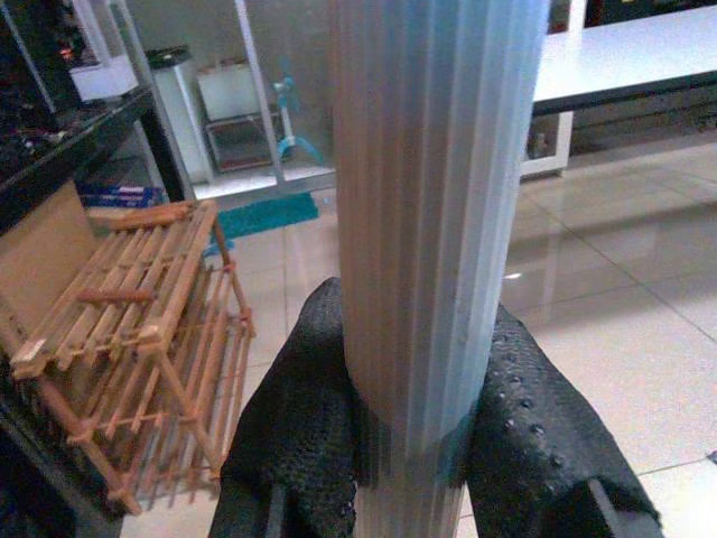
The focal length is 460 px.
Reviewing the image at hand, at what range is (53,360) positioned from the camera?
75.3 cm

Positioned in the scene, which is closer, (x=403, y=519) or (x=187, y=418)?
(x=403, y=519)

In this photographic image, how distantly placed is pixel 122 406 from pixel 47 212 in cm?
44.1

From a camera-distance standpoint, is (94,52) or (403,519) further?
(94,52)

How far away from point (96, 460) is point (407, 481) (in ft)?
3.22

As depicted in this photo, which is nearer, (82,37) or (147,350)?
(147,350)

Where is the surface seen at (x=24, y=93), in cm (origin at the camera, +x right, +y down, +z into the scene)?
(-72.9, -37.0, 98.5)

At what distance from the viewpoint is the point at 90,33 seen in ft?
4.21

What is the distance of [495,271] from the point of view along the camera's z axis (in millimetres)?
58

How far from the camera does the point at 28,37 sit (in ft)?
3.14

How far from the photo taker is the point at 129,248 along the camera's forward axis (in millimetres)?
1019

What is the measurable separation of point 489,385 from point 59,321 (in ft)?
3.05

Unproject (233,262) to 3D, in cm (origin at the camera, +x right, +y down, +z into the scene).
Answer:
(-36.1, -0.6, 129.4)

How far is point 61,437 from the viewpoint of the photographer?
2.703 ft

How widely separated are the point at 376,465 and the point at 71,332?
868 mm

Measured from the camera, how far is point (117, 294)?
2.733 feet

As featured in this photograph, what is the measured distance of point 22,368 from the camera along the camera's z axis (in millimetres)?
726

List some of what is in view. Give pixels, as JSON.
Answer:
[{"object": "pale blue ribbed broom pole", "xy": [433, 223]}]
